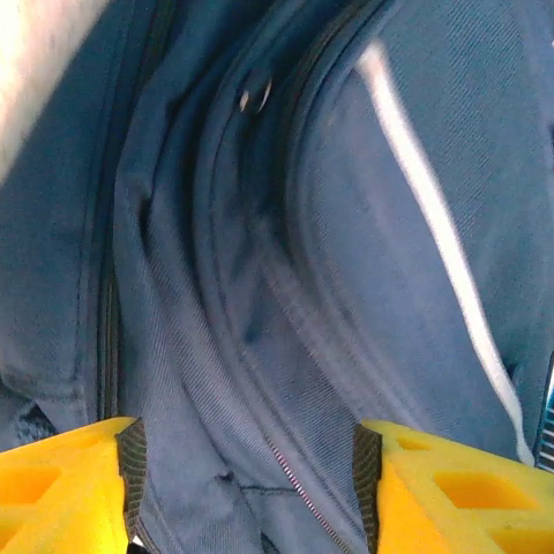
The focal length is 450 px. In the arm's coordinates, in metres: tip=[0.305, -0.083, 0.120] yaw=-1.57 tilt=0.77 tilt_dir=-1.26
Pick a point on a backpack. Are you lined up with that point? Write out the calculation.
Backpack: at (278, 224)
Spot straight below the gripper: (121, 357)
Error right in the image ≈ 0.037 m
Error up in the image ≈ 0.039 m
Image right, in the arm's axes = (cos(yaw), sin(yaw)) = (cos(-1.57), sin(-1.57)) = (0.001, -1.000)
Image up, in the arm's axes = (-sin(yaw), cos(yaw)) = (1.000, 0.001)
Move = error right × image right + error up × image up = 0.037 × (0.001, -1.000) + 0.039 × (1.000, 0.001) = (0.039, -0.037) m
New position = tip + move = (0.305, -0.083) + (0.039, -0.037) = (0.344, -0.120) m
Length of the move = √(0.039² + (-0.037)²) = 0.054 m
Lined up (within 0.02 m)? 0.054 ≥ 0.02, so no
